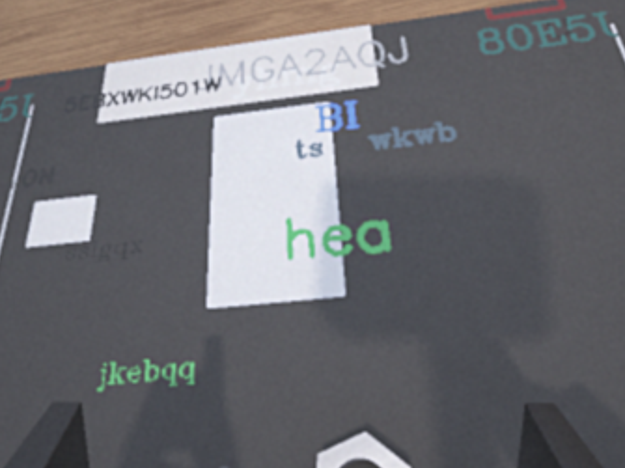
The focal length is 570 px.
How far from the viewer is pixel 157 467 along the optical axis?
23.8cm

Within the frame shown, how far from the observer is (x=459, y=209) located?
261 mm

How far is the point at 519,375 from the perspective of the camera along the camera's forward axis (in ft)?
0.760

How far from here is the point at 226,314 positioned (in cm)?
25.8

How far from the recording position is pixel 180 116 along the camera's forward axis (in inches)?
11.99

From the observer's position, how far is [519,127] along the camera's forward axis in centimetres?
27.3

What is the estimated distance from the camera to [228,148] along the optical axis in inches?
11.50
